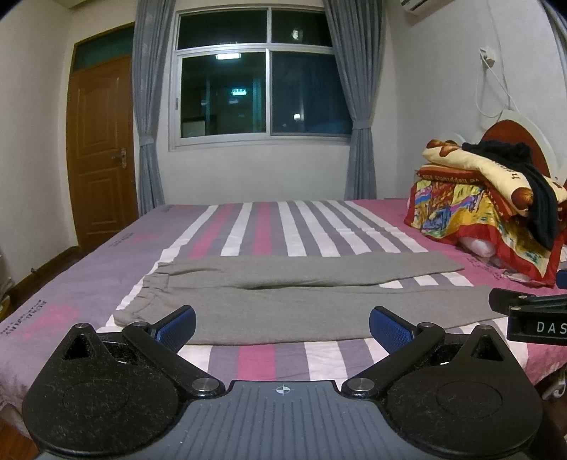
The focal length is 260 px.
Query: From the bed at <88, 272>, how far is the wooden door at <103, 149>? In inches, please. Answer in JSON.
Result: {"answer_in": 69.7}
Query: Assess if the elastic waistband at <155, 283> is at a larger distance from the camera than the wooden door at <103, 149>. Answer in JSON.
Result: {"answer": false}
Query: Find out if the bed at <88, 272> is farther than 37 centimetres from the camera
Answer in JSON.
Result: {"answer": true}
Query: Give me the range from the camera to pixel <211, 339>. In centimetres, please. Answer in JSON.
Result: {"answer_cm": 44.1}
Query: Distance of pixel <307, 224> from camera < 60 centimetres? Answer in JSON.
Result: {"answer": false}
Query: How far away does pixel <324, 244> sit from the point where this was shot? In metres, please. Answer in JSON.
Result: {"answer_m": 0.911}
